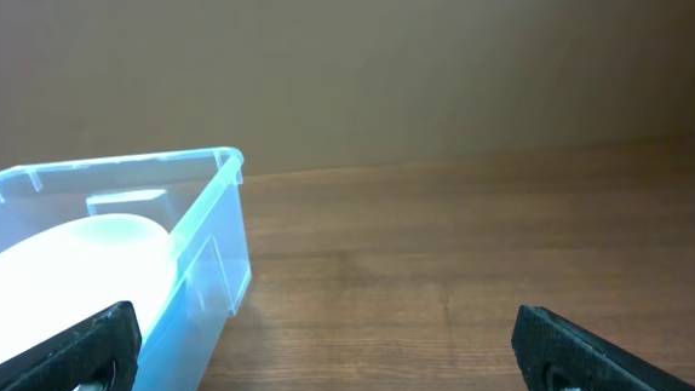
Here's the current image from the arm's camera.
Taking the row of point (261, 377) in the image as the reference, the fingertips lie above it.
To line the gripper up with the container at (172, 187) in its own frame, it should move 17.1 cm to the left and 10.5 cm down.
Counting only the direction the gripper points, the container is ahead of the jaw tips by 28.9 cm.
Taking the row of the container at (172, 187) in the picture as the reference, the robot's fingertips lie below it.
